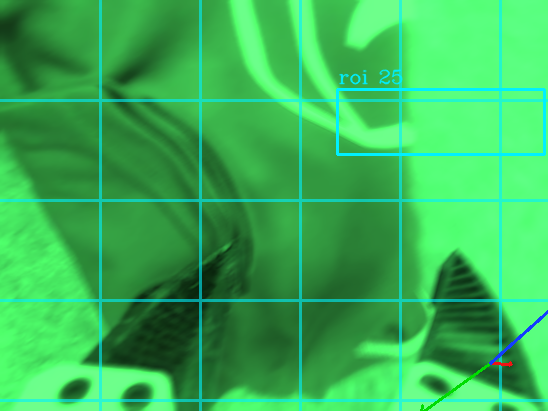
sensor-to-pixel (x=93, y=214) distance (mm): 148
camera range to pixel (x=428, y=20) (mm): 150
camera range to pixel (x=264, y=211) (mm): 143
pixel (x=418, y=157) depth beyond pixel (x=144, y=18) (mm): 38
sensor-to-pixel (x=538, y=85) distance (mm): 167
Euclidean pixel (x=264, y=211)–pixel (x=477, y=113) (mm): 102
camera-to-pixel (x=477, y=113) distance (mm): 166
